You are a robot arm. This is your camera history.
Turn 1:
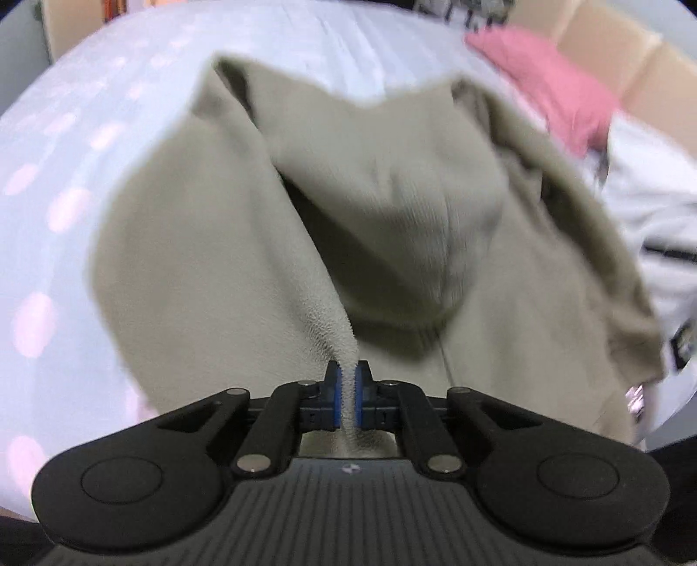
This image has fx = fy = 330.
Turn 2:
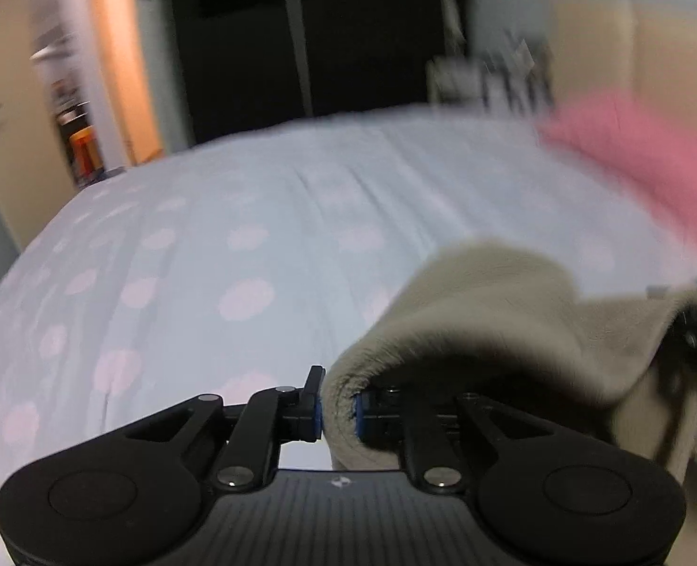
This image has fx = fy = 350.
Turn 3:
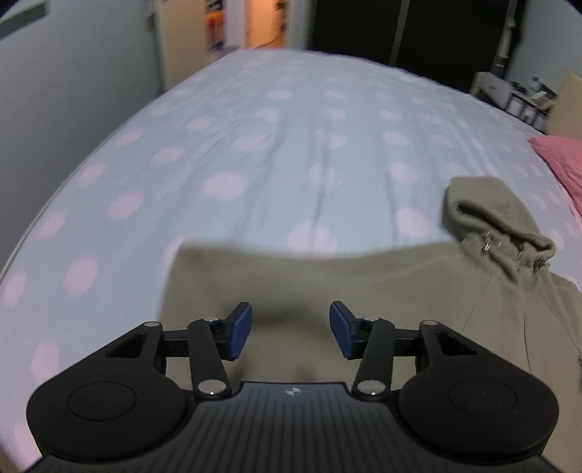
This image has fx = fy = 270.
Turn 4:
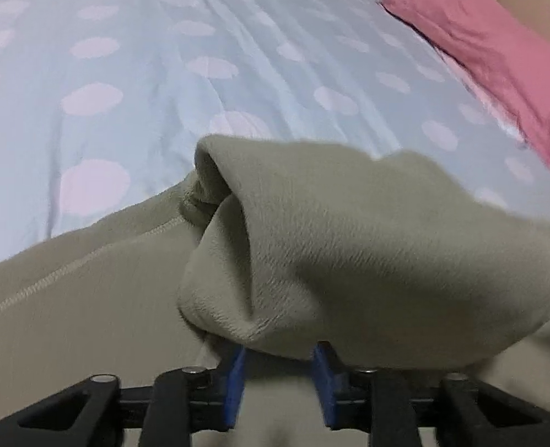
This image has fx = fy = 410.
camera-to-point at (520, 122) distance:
30.3 in.
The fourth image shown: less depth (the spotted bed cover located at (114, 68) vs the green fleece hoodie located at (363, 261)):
The green fleece hoodie.
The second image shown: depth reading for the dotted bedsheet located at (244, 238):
21.6 in.
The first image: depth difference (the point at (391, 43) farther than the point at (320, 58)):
7.0 in.
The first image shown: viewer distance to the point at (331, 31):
29.0 in.
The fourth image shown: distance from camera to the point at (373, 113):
23.6 in.
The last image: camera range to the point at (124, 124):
16.7 in.
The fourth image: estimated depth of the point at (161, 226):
12.3 in.
